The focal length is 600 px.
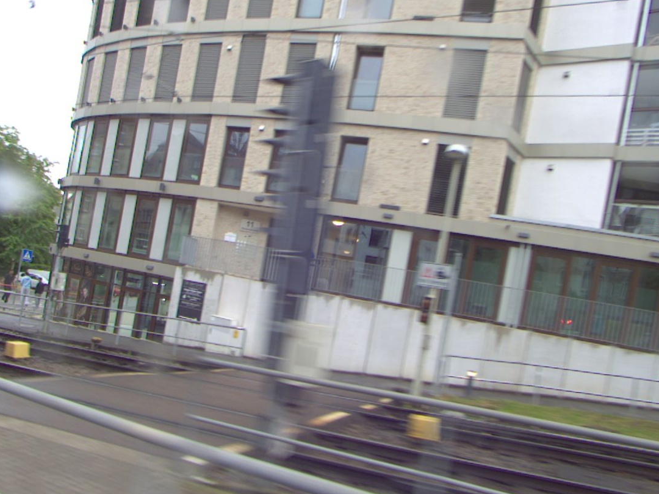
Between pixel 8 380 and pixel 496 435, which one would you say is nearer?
pixel 8 380

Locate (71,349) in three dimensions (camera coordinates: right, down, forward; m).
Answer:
(-6.32, 2.40, 14.19)

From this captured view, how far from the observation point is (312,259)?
5.06 metres

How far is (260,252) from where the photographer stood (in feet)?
69.4

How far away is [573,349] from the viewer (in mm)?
15384

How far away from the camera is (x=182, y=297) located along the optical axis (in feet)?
62.7

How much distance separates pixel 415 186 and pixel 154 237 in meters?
9.74

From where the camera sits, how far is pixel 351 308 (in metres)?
16.7

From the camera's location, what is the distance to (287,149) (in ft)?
16.9

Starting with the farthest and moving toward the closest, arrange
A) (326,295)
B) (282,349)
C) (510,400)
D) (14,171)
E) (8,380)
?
(14,171) > (326,295) > (510,400) > (8,380) > (282,349)

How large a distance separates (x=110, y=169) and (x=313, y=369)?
69.9 feet

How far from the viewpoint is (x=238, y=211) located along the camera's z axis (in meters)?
21.4

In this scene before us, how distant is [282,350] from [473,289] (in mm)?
14172

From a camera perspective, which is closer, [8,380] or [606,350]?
[8,380]

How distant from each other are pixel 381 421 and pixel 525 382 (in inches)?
280

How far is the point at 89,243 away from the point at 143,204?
263 centimetres

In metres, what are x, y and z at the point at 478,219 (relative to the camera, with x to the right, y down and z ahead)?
(4.43, -0.75, 18.47)

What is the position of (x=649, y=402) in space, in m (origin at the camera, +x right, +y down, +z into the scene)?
(6.78, 3.20, 13.01)

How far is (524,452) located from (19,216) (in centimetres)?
5682

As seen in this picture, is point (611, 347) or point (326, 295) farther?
point (326, 295)

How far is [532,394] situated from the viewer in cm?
1543

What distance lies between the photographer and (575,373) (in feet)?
50.1

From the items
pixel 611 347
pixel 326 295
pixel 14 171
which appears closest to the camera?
pixel 611 347
